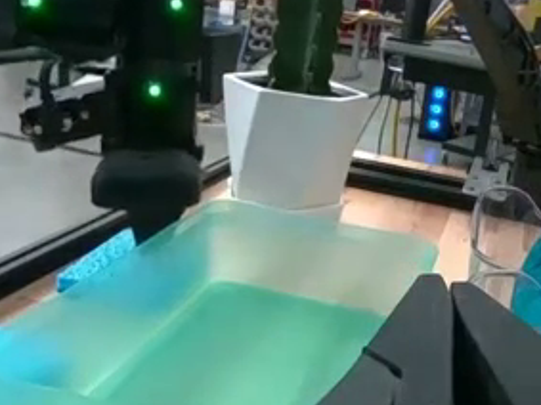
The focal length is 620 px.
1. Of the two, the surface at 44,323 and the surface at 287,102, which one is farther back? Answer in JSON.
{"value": "surface at 287,102"}
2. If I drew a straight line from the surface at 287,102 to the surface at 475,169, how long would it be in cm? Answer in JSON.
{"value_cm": 34.4}
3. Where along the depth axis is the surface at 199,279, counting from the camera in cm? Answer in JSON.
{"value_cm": 51.0}
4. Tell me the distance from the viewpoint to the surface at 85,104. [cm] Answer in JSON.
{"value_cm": 38.1}
